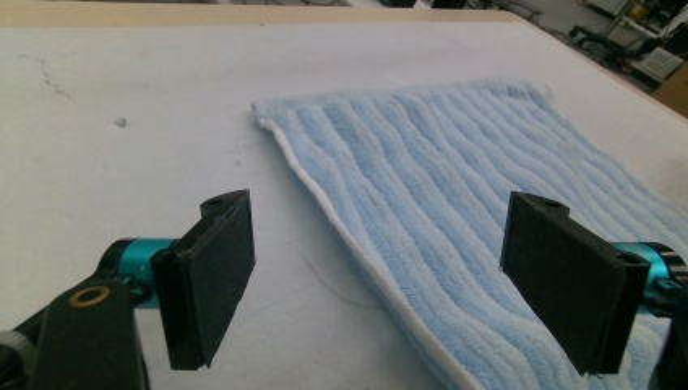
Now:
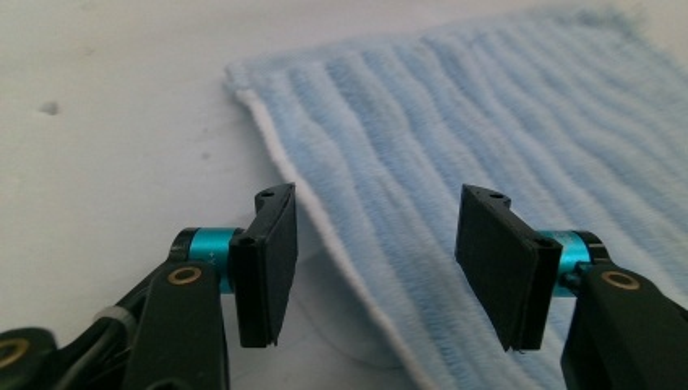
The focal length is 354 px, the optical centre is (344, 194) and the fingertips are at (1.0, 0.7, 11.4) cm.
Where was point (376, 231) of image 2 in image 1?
[362, 219]
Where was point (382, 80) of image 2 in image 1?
[364, 121]
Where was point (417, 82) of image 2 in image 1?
[390, 124]
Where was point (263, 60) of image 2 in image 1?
[279, 101]
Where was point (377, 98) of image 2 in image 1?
[361, 132]
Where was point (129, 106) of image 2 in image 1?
[179, 125]
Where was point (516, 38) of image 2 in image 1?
[461, 100]
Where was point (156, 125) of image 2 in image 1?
[200, 140]
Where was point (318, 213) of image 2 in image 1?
[325, 199]
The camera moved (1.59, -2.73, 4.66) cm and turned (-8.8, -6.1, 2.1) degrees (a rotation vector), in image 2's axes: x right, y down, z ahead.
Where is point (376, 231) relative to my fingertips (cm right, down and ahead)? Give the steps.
Same point in image 1: (362, 219)
Lens distortion: small
Corrected for the turn = (362, 219) rotated by (8.8, 6.1, -2.1) degrees = (400, 163)
Parallax in y = 163 - 231 = -68 px
Pixels from centre = 163 - 194 = -31 px
Depth = (focal length * move down - pixels from centre * move ahead) / parallax = (354 * (-2.73) - (-31) * 4.66) / (-68) = (-966.42 - (-144.46)) / (-68) = -821.96 / (-68) = 12.1 cm
Right of the camera = (x - centre x) * depth / focal length = (376 - 344) * 12.1 / 354 = 1.1 cm
Down from the camera = (y - centre y) * depth / focal length = (231 - 194) * 12.1 / 354 = 1.3 cm
From the fingertips = (right, down, depth) - fingertips = (1.1, 1.3, 12.1) - (1.0, 0.7, 11.4) = (0.1, 0.6, 0.7) cm
Would closing now pinch that exact spot? maybe
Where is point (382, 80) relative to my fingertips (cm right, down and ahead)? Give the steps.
Same point in image 1: (364, 121)
Lens distortion: small
Corrected for the turn = (364, 121) rotated by (8.8, 6.1, -2.1) degrees = (400, 59)
Parallax in y = 59 - 80 = -21 px
Pixels from centre = 59 - 194 = -135 px
Depth = (focal length * move down - pixels from centre * move ahead) / parallax = (354 * (-2.73) - (-135) * 4.66) / (-21) = (-966.42 - (-629.1)) / (-21) = -337.32 / (-21) = 16.1 cm
Right of the camera = (x - centre x) * depth / focal length = (382 - 344) * 16.1 / 354 = 1.7 cm
Down from the camera = (y - centre y) * depth / focal length = (80 - 194) * 16.1 / 354 = -5.2 cm
From the fingertips = (right, down, depth) - fingertips = (1.7, -5.2, 16.1) - (1.0, 0.7, 11.4) = (0.7, -5.9, 4.7) cm
Would closing now pinch that exact spot? no
